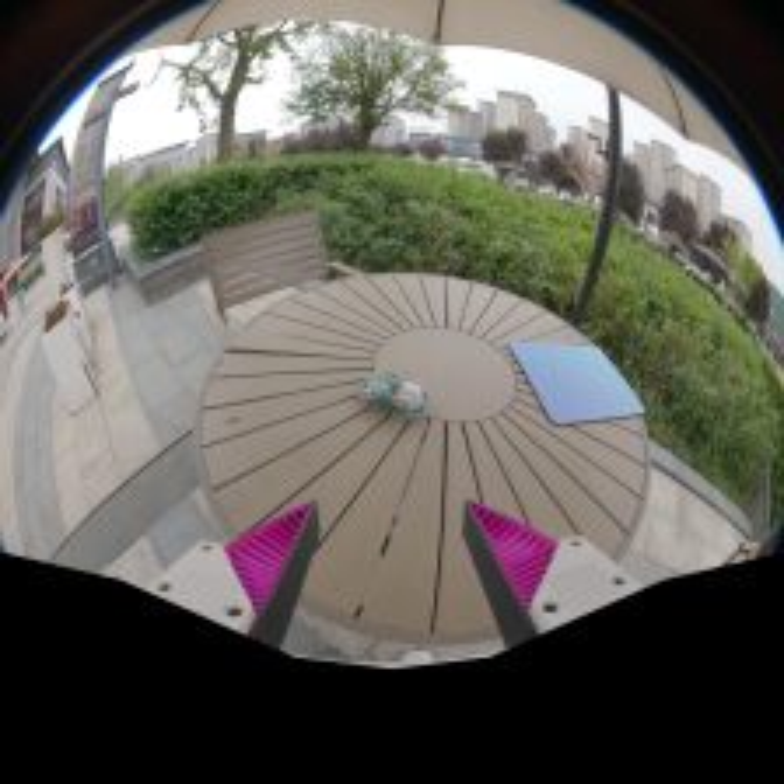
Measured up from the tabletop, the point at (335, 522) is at 0.0 cm.
